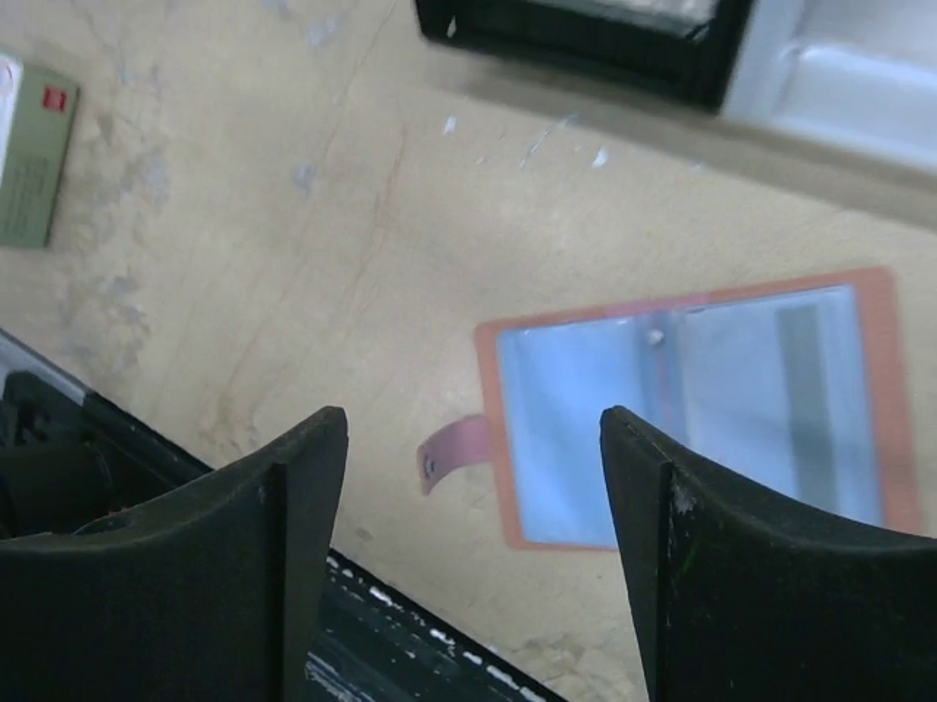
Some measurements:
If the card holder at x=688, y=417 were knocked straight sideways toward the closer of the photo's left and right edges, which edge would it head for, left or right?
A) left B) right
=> B
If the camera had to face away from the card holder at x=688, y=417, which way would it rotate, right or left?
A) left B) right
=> A
